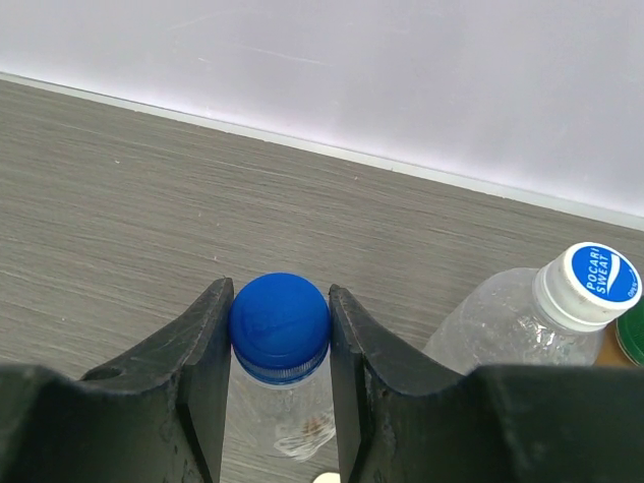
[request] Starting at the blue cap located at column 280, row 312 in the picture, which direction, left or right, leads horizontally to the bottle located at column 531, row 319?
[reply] right
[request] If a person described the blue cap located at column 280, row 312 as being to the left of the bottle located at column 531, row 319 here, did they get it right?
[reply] yes
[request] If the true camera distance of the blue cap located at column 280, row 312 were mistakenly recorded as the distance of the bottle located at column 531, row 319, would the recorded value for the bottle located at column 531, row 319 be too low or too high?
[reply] too low
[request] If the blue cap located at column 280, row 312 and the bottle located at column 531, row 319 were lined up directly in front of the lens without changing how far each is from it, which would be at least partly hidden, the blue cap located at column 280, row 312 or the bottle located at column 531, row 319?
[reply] the bottle
